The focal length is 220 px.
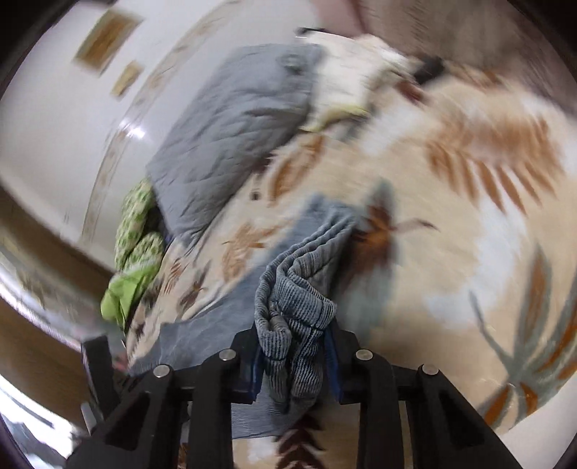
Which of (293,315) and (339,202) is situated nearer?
(293,315)

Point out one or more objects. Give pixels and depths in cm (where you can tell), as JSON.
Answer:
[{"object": "pants", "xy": [296, 310], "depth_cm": 10.4}, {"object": "blanket", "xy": [468, 235], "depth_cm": 12.2}, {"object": "white wall", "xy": [54, 126]}]

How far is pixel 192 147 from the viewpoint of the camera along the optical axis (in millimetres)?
511

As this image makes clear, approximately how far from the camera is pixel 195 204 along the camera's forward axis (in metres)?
0.53

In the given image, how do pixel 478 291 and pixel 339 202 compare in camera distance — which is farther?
pixel 339 202

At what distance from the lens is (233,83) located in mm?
427

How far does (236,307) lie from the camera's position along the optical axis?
0.26 meters

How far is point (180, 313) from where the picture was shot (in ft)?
1.39

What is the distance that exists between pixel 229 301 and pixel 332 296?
147 mm

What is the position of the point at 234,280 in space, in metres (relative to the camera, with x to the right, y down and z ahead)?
(-0.083, 0.037, 0.309)

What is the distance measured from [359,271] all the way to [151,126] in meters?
1.06

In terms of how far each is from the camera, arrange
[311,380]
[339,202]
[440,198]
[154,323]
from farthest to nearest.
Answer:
[154,323]
[339,202]
[440,198]
[311,380]

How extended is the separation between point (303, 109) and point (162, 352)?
1.884 feet

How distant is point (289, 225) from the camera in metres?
0.29

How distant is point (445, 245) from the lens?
0.13 meters

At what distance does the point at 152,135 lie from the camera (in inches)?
29.75

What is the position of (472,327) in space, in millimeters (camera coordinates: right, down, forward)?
(110, 44, 97)

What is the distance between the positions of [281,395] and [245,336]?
45 mm
